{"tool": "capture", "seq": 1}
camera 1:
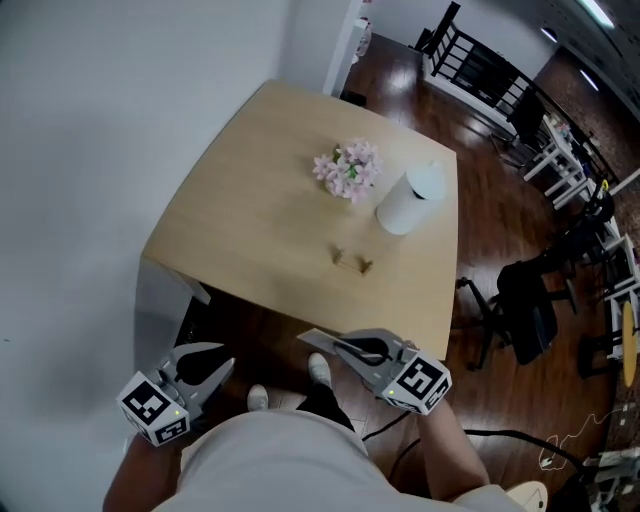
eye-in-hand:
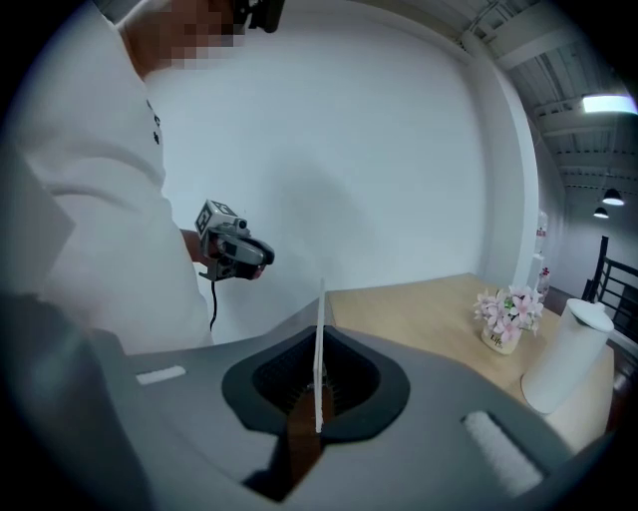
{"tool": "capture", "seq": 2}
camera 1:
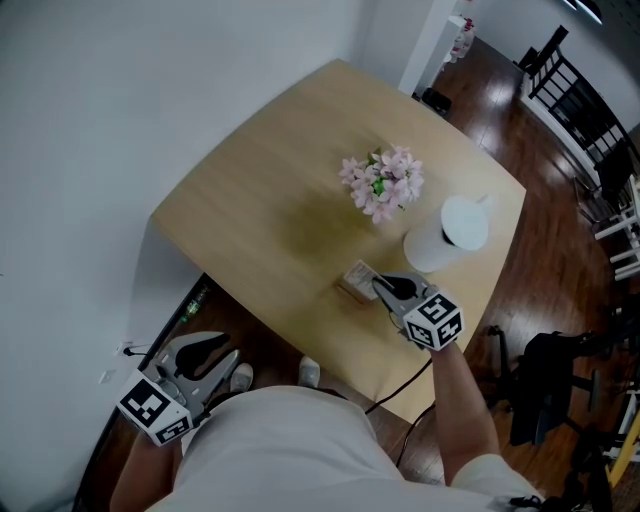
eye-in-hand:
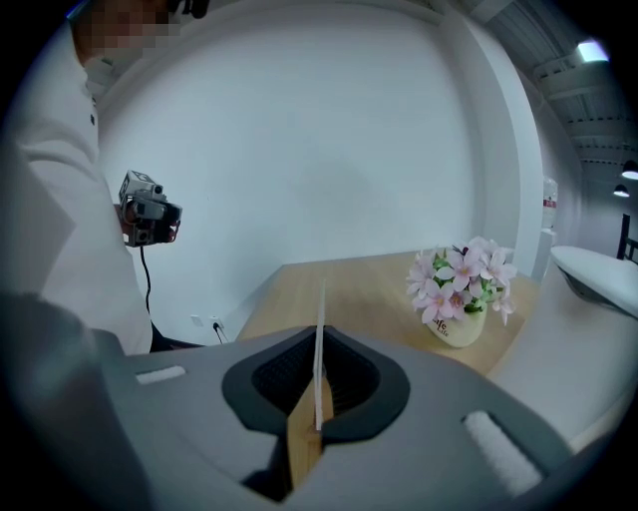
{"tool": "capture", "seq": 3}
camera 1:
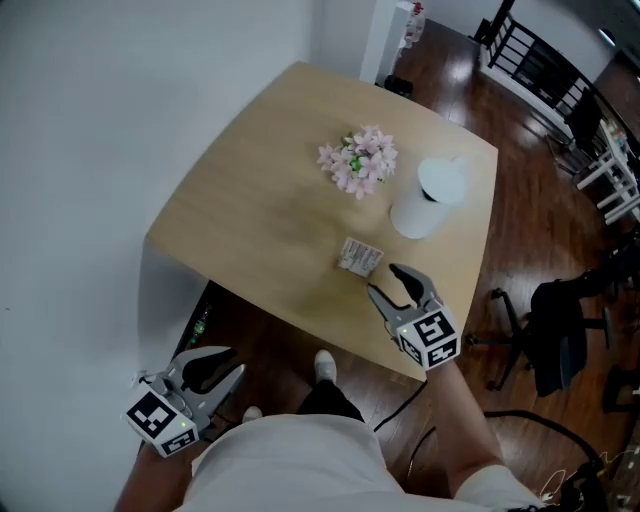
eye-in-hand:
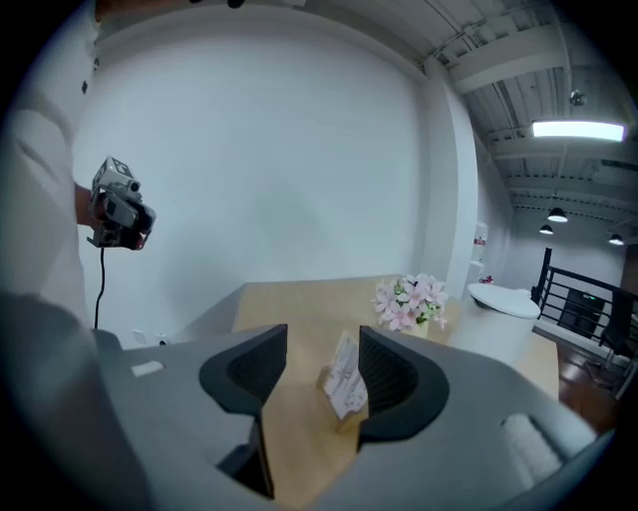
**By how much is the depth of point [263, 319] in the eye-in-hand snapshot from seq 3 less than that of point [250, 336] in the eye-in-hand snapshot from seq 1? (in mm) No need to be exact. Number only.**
324

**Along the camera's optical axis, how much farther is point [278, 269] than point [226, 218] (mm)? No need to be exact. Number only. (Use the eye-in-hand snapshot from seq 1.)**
371

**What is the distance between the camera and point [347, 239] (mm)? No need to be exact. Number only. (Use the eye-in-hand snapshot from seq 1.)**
674

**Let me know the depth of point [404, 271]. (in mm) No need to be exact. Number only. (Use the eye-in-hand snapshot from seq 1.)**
734

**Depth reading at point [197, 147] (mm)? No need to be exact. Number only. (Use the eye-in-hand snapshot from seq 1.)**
519

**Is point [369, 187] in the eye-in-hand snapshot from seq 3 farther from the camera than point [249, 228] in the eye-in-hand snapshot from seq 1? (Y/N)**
Y.

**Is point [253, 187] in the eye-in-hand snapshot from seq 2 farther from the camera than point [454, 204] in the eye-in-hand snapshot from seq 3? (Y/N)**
N.

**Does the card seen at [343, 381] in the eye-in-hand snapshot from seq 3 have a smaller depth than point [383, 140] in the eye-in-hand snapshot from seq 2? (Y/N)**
Y.

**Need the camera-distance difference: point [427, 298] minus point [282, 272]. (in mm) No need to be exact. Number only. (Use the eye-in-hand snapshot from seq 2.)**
-455

